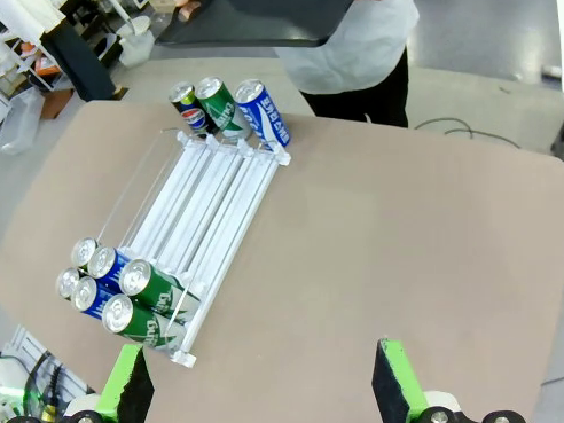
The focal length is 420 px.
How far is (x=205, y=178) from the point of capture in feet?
2.451

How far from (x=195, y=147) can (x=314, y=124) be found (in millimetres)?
239

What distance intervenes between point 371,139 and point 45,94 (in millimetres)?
3299

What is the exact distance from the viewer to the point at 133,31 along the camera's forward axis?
283.8cm

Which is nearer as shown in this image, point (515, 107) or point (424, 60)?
point (515, 107)

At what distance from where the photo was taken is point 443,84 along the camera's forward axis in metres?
1.777

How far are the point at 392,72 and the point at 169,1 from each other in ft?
8.341

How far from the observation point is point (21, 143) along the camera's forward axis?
2.694 meters

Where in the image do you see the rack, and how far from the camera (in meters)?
(208, 196), 0.724 meters

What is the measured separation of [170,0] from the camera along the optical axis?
2.842m

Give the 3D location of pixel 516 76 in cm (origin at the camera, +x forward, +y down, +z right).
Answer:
(165.4, -62.9, 108.6)

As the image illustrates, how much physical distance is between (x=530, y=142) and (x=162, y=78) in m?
2.200

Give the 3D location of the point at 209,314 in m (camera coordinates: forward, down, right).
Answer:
(0.616, 0.157, -0.110)

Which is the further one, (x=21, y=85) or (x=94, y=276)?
(x=21, y=85)

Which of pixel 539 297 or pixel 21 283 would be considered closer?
pixel 539 297

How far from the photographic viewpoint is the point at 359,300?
548 mm

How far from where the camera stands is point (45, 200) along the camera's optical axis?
36.74 inches

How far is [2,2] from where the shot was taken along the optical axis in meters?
1.603
